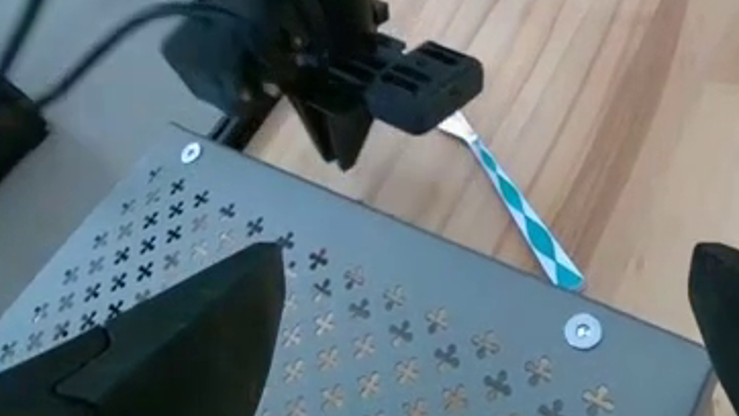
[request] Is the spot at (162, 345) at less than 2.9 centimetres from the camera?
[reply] no
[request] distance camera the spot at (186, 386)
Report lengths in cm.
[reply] 7.8 centimetres
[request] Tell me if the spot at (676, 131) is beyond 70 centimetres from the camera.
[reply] no
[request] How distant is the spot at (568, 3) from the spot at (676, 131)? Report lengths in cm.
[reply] 13.7 centimetres
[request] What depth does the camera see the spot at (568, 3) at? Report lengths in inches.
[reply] 17.4 inches
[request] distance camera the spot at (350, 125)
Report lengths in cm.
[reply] 36.3 centimetres
